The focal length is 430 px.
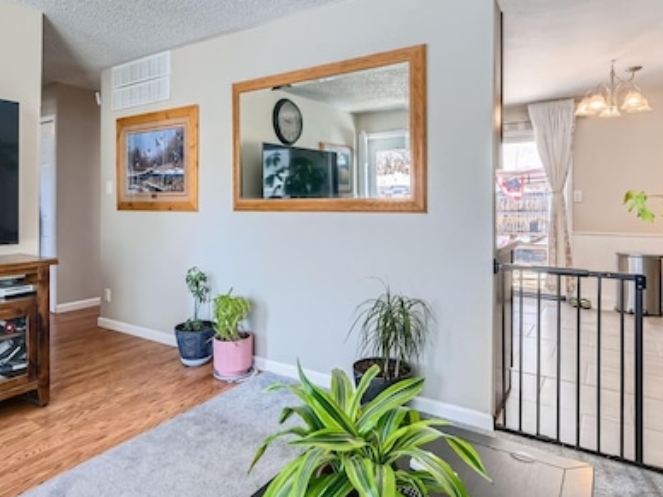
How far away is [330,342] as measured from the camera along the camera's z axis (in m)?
2.99

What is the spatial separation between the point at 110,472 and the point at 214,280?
167 centimetres

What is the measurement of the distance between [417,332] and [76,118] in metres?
4.56

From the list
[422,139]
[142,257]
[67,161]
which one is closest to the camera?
[422,139]

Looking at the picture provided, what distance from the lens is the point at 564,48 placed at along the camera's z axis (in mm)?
3583

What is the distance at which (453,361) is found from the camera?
2.57 m

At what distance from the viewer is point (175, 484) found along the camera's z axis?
1.93m

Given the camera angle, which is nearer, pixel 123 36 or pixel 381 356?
pixel 381 356

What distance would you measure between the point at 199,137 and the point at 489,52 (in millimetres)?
2277

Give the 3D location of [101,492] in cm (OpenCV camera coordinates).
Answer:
(-96, 101, 186)

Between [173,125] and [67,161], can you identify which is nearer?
[173,125]

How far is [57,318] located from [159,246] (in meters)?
1.73

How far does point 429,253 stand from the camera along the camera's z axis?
2.58m

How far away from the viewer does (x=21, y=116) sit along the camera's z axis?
280 cm

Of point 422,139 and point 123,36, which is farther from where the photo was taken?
point 123,36

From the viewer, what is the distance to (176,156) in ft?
11.8

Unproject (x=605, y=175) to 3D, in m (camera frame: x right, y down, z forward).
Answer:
(3.23, -0.90, 5.14)

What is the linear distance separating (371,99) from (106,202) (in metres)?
2.88

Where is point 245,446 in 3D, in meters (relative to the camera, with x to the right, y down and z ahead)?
(-0.44, 0.97, 2.23)

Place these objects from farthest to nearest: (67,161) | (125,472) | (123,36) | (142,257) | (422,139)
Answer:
(67,161) > (142,257) > (123,36) > (422,139) > (125,472)

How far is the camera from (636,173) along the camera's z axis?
4.99 meters

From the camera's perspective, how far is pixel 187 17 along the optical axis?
9.66 ft

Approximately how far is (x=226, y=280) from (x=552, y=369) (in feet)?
8.28
